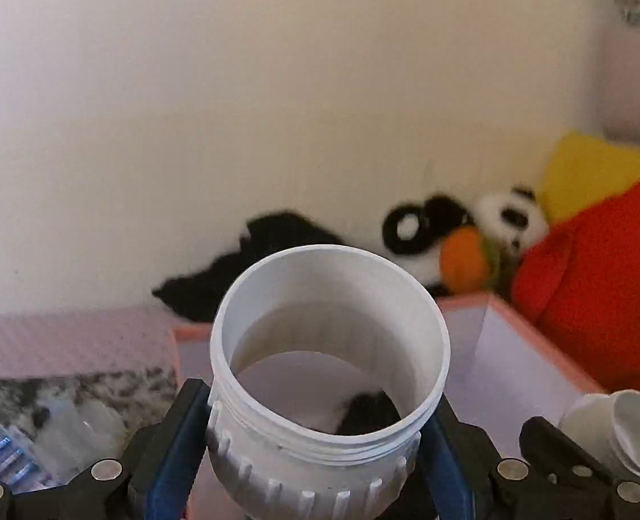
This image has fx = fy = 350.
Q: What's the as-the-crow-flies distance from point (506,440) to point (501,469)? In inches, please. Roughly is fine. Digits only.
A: 16
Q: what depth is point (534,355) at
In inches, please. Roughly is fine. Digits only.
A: 14
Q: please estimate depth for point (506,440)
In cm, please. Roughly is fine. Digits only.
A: 38
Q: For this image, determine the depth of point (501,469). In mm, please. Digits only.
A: 67
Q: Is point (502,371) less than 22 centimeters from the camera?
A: No
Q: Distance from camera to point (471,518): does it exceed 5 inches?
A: No
